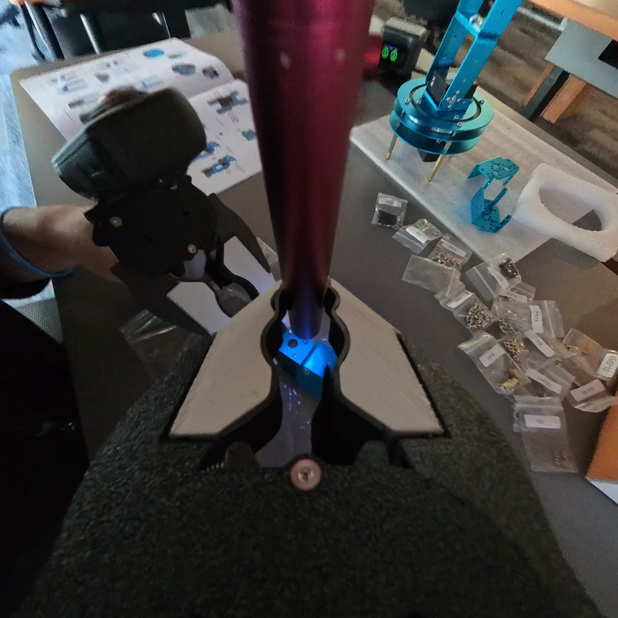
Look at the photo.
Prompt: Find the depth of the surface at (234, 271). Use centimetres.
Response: 19.9

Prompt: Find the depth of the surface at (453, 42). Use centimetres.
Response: 29.6

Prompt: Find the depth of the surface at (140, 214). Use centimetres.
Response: 16.5

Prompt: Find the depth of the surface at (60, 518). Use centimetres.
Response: 19.1

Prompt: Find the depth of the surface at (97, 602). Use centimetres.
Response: 3.7

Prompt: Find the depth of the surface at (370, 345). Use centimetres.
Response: 8.9

